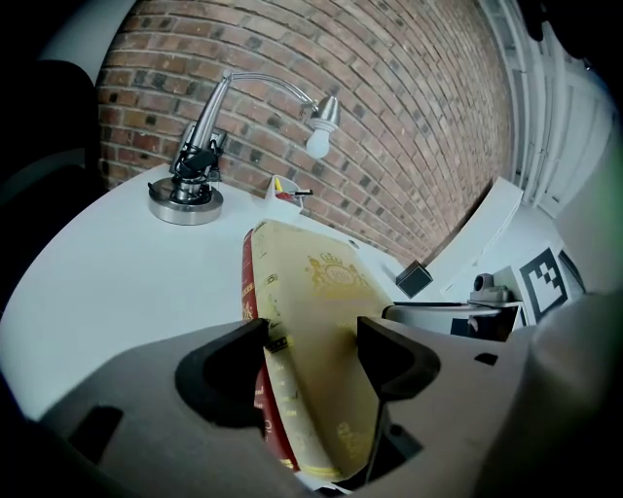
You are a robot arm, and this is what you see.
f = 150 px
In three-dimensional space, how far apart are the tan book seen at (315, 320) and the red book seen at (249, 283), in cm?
8.9
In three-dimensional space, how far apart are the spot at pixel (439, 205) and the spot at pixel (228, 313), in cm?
112.7
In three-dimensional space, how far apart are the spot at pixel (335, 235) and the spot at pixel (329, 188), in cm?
17.8
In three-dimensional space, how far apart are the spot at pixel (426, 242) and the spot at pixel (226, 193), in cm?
129.1
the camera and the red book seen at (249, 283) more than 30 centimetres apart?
no
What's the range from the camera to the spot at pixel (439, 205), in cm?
73.1
